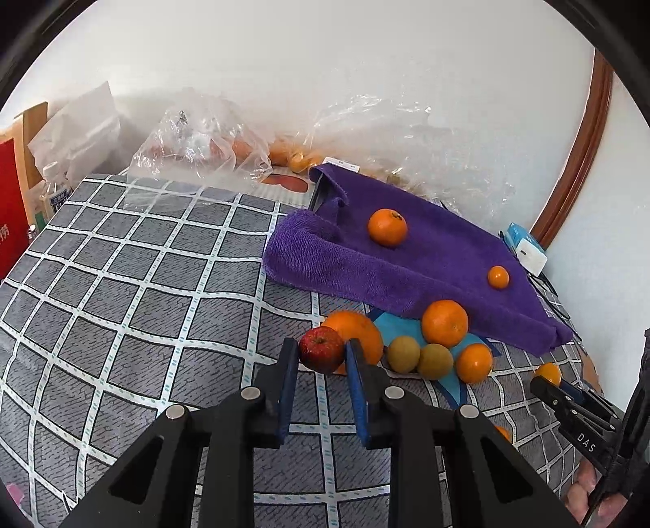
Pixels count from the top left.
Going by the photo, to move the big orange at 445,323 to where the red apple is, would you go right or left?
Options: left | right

left

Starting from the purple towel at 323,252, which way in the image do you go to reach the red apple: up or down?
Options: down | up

down

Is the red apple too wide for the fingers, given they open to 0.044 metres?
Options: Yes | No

No

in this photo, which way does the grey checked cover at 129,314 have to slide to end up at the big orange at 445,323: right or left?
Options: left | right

right

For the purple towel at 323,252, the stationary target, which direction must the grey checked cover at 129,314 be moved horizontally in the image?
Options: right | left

right

